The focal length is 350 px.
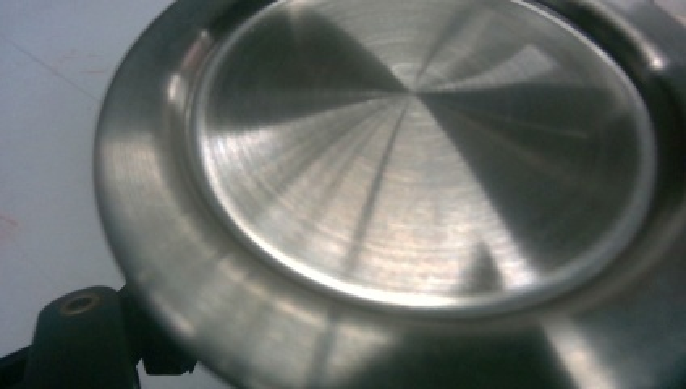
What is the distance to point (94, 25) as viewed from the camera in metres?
0.317

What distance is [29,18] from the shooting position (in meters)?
0.323

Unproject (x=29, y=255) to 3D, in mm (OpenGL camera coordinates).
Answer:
(-163, -32, -183)

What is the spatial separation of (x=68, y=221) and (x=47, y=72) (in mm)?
160

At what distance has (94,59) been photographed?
285 mm

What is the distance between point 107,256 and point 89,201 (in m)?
0.042

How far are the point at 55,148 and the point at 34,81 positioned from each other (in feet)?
0.283

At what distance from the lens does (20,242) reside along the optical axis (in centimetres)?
18.7

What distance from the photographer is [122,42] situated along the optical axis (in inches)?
11.75

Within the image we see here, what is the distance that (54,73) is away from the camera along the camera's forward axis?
0.275 m

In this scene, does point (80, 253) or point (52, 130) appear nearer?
point (80, 253)

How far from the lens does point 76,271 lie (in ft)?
0.580

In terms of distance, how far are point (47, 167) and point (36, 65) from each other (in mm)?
124

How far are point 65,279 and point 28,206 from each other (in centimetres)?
6.1

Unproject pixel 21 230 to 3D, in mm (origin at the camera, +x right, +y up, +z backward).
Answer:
(-176, -20, -191)

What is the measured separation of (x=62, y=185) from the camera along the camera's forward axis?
20.9 cm

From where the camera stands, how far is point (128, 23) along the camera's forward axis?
31.7 cm

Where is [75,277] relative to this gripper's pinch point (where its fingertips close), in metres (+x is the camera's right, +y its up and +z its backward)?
(-0.143, -0.035, -0.063)

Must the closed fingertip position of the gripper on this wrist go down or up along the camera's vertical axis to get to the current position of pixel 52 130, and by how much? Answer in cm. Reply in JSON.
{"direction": "up", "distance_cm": 5.0}

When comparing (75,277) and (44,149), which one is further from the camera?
(44,149)

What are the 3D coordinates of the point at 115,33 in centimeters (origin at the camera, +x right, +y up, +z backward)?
(-20.0, 14.2, -30.8)

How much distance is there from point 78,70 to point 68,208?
14.2 cm

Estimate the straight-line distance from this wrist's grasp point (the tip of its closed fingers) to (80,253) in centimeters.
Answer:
16.4
